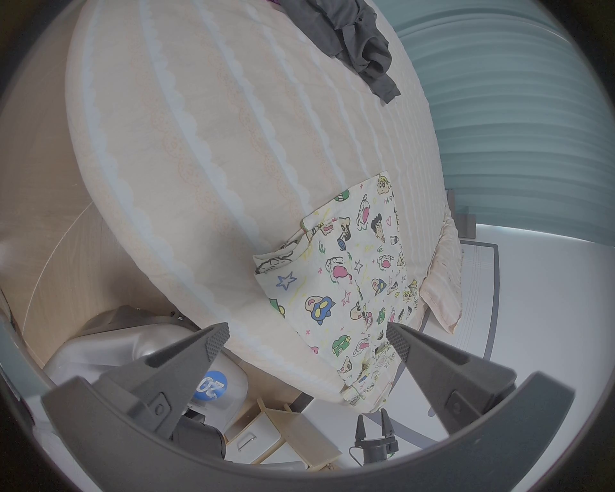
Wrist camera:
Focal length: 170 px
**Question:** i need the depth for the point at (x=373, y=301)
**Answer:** about 0.336 m

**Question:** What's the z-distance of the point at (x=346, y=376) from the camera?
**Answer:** about 0.300 m

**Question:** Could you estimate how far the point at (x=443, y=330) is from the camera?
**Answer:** about 0.723 m

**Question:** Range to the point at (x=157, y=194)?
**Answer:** about 0.105 m

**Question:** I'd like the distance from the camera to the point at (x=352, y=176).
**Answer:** about 0.251 m

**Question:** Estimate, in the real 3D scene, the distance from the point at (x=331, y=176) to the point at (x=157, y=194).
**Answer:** about 0.203 m

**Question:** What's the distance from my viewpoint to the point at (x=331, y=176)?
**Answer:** about 0.221 m

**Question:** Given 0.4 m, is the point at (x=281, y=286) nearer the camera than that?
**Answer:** yes

